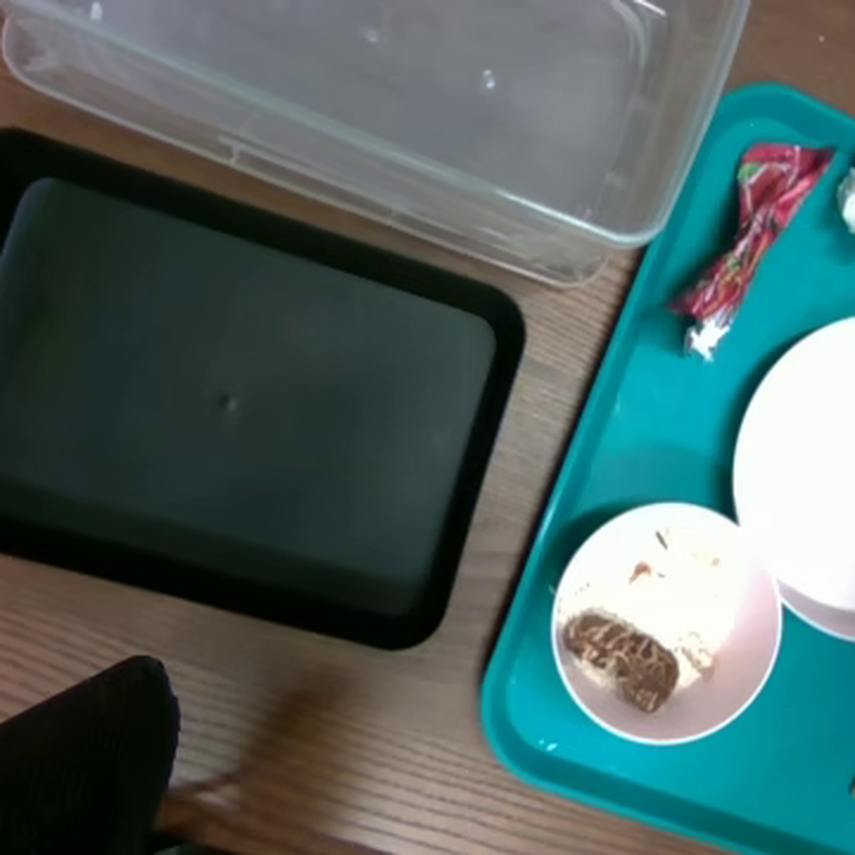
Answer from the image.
How broad is the bowl at (x=716, y=597)? Give it in inches. Reply in plain English. Answer: That'd be about 4.6 inches.
Depth to the bowl at (x=716, y=597), please. Give it in inches. Reply in plain English. Answer: About 16.3 inches.
